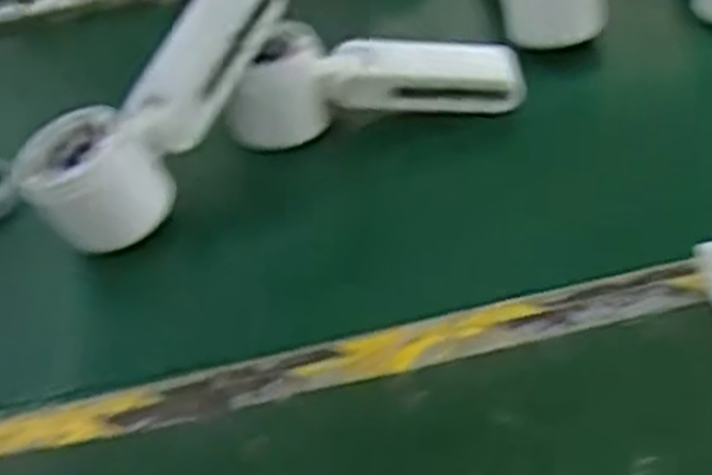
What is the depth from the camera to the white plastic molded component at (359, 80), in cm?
54.2
